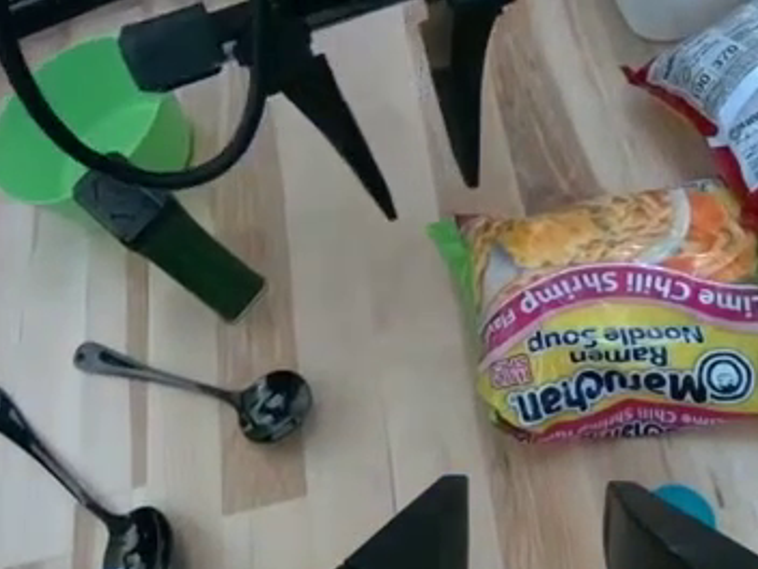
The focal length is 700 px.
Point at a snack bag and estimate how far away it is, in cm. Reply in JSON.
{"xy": [629, 296], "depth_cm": 28.0}
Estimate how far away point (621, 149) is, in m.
0.355
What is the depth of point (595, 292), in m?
0.282
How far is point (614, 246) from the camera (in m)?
0.291
